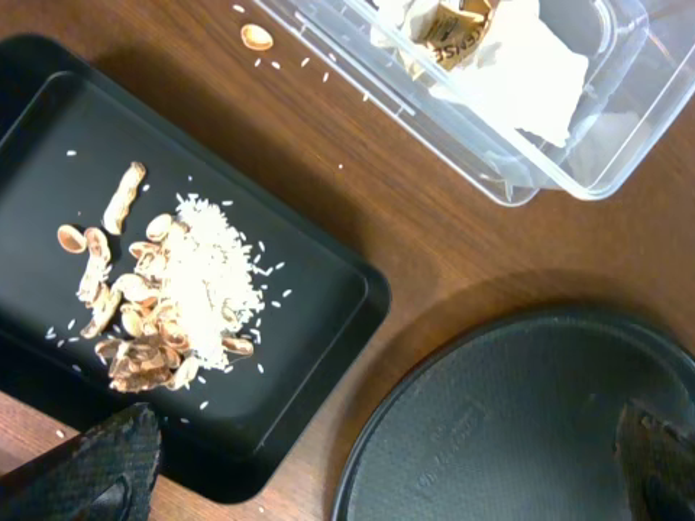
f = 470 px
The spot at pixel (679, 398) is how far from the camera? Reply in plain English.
In this image, the depth of the spot at pixel (679, 398) is roughly 15.2 in.
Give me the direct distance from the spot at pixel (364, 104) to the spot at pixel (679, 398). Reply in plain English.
The vector from the spot at pixel (364, 104) to the spot at pixel (679, 398) has a length of 14.5 in.
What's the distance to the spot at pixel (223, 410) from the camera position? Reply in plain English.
From the viewpoint of this photo, the spot at pixel (223, 410) is 13.7 in away.
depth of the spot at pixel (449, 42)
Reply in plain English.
The distance from the camera to the spot at pixel (449, 42) is 12.0 in.
